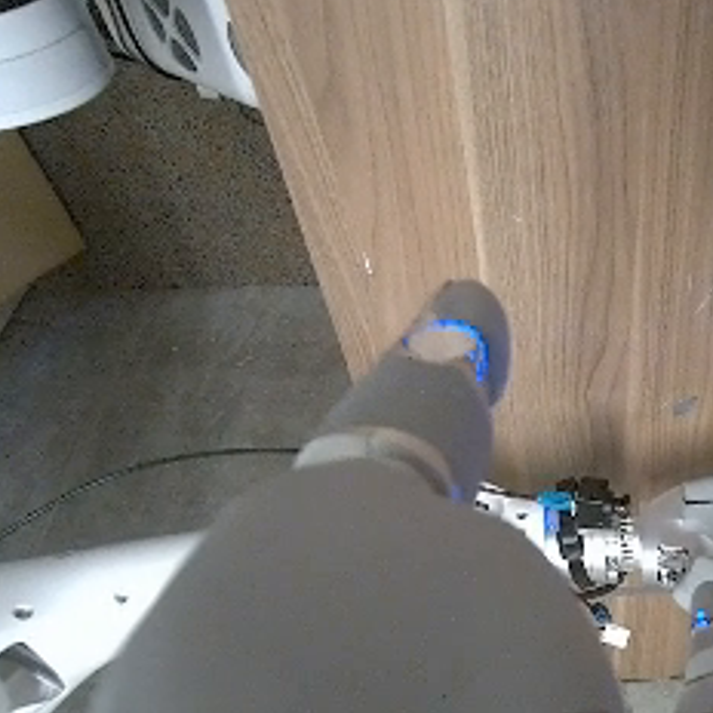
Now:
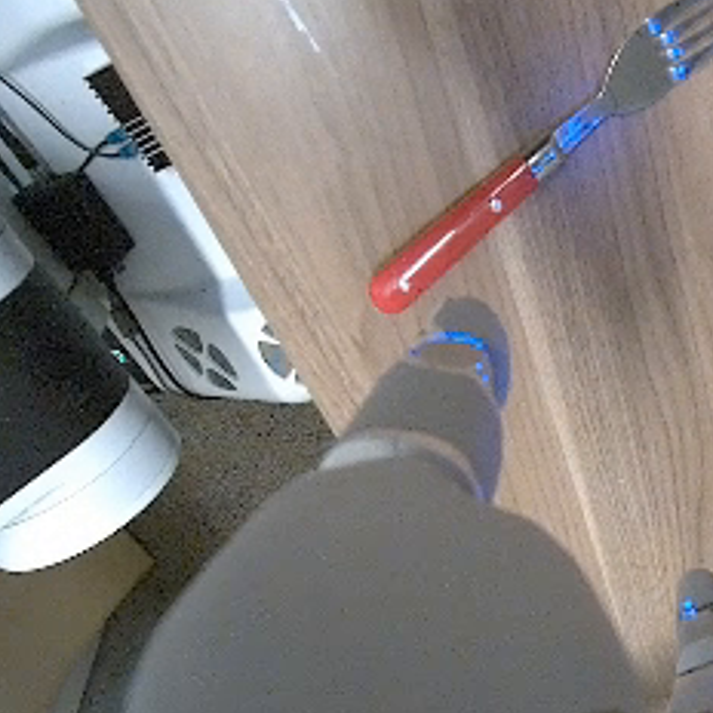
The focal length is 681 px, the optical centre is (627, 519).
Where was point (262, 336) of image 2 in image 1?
[229, 24]
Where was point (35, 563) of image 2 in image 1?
out of view
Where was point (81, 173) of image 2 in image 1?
out of view
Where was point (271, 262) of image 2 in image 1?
out of view
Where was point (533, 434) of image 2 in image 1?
[437, 133]
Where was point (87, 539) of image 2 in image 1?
out of view
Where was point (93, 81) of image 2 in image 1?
out of view
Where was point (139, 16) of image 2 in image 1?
out of view
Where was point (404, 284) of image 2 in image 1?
out of view
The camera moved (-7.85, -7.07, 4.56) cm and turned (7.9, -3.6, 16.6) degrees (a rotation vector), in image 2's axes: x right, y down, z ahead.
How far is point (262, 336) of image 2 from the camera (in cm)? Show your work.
Match in image 1: (229, 24)
Lens distortion: small, but non-square pixels can throw off triangulation
Estimated depth: about 82.9 cm
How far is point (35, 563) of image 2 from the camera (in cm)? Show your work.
Match in image 1: out of view, so can't triangulate
Estimated depth: about 50.5 cm
